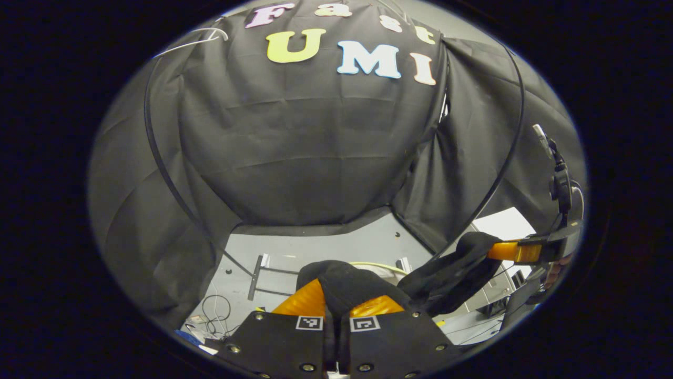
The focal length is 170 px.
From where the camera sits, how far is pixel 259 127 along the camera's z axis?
750 millimetres

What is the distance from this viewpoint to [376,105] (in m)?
0.792

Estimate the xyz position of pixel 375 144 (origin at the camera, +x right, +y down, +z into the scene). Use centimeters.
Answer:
(22.6, -31.4, 91.7)

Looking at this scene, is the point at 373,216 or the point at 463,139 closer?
the point at 463,139

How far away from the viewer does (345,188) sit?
1.026 m

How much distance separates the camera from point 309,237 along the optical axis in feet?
3.490

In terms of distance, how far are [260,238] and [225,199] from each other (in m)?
0.395

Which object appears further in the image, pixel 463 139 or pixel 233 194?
pixel 233 194

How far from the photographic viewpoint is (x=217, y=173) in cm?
81.9

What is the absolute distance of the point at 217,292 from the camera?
0.678 metres

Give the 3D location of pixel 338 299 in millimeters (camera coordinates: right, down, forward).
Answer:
(1, 84, 93)

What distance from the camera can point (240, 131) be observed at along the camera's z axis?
733 millimetres

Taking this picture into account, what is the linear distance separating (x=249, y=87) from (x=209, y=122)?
306 millimetres

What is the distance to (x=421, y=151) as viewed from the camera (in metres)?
1.020

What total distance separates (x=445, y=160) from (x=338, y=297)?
3.657ft

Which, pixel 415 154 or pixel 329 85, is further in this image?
pixel 415 154

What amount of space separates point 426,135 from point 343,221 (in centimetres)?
89.4

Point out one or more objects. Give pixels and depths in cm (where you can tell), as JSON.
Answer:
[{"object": "black garment", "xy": [357, 287]}, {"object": "grey floor", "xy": [336, 245], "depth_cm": 94.2}, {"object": "bare white hanger", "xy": [192, 42]}]
